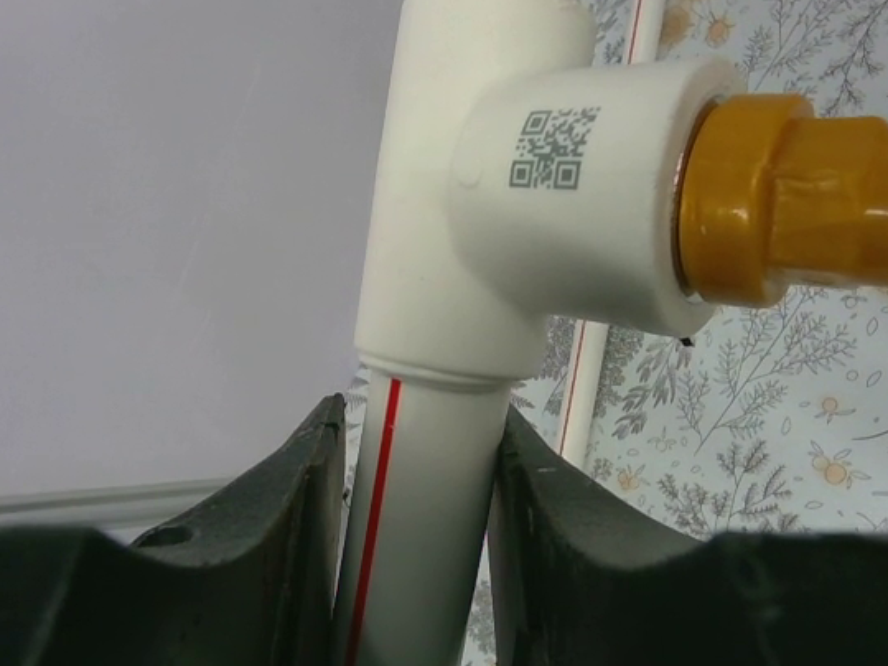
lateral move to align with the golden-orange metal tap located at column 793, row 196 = Right: 0.05 metres
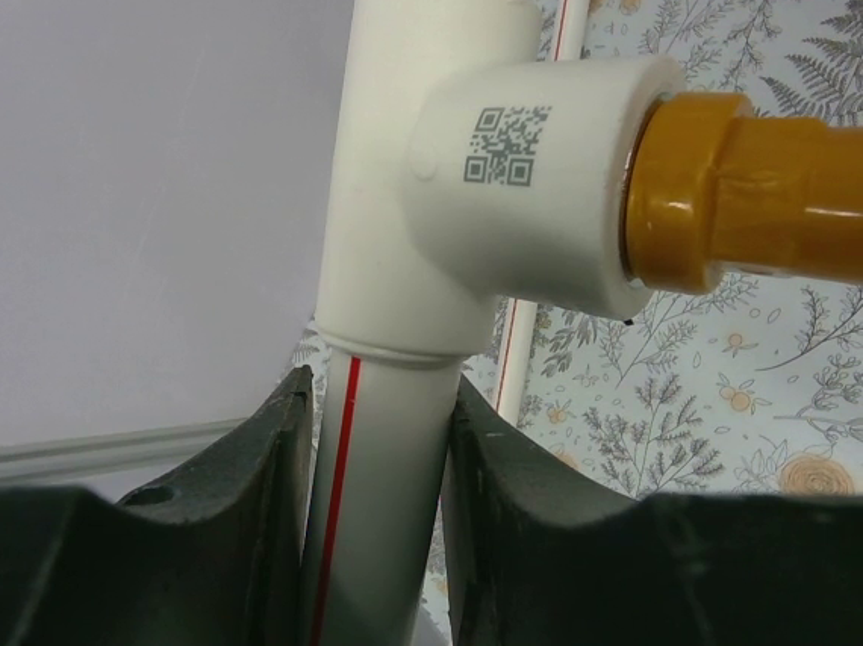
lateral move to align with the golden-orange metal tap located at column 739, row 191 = Right: 0.05 metres
